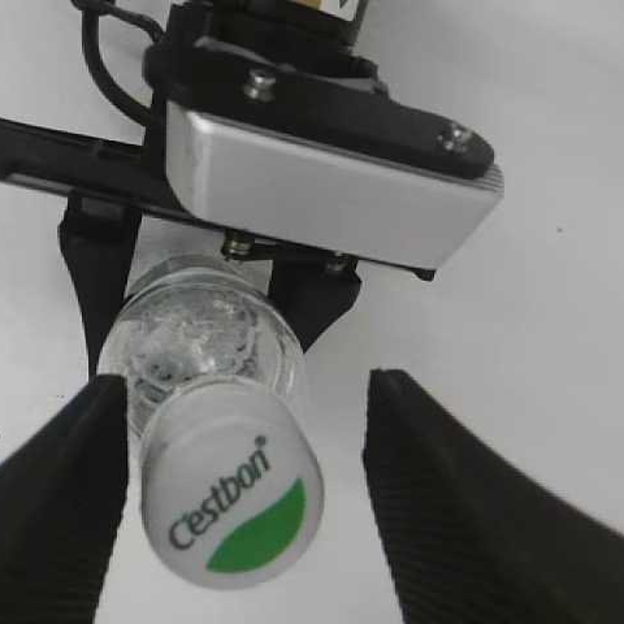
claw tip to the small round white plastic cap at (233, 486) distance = 14 mm.
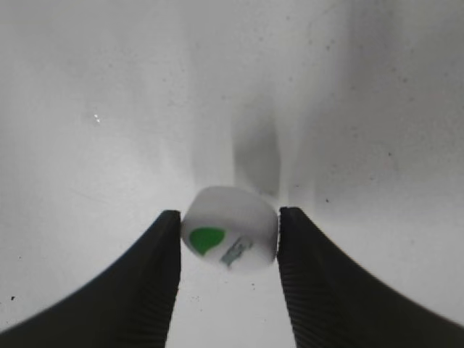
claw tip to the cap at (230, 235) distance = 16 mm.
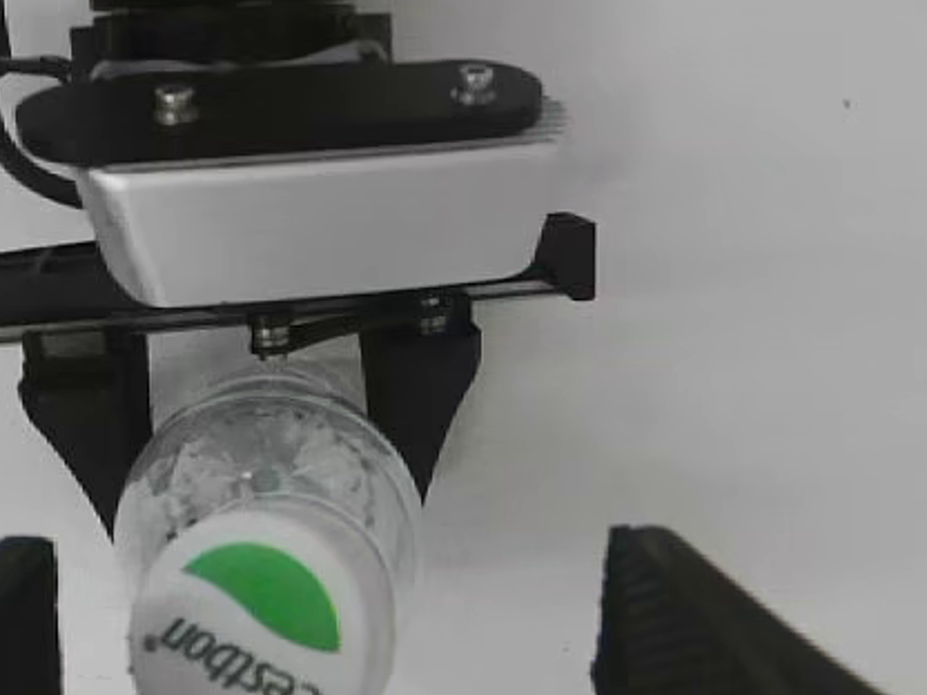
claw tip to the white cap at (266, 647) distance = 20 mm.
